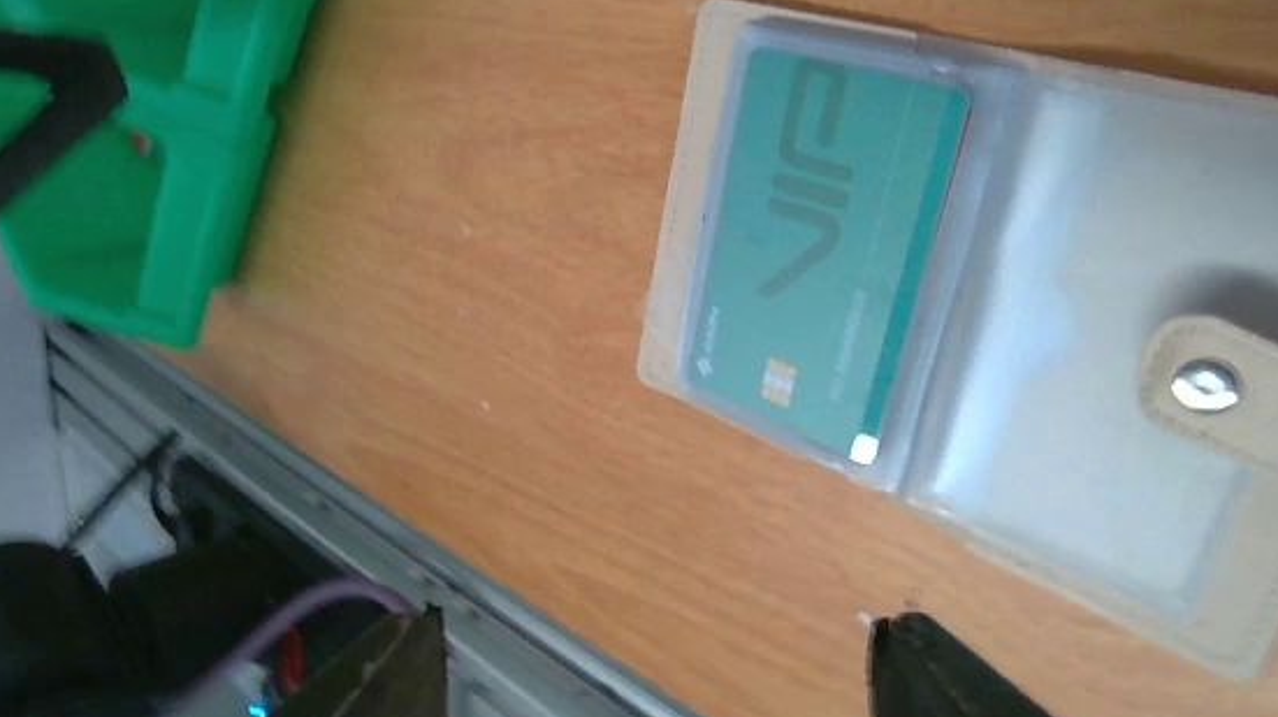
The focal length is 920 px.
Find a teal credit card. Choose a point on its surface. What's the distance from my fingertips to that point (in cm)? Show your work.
Where the fingertips would meet: pixel (657, 660), depth ≈ 9.5 cm
Teal credit card: pixel (840, 151), depth ≈ 20.0 cm
Forward = object depth - fingertip depth = 20.0 - 9.5 = 10.5 cm
Right of the fingertips ≈ 4.1 cm
Down from the fingertips ≈ -7.4 cm
Straight-line distance = √(forward² + right² + down²) = √(10.5² + 4.1² + (-7.4)²) = 13.5 cm
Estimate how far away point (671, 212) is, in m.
0.242
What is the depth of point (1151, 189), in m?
0.165
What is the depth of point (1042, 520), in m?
0.189
